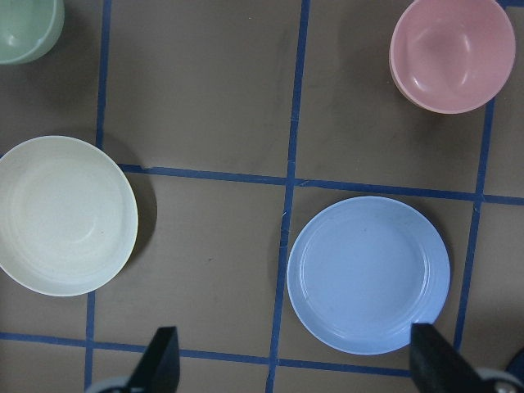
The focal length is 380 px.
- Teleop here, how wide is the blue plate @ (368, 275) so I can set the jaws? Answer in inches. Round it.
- 8 in
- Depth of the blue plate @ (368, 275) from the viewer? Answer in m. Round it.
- 0.49 m
